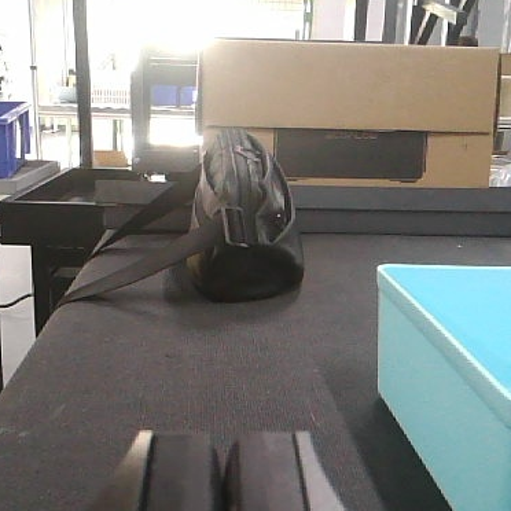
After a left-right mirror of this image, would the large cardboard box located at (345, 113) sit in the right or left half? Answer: left
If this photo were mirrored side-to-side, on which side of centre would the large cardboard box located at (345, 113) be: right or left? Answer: left
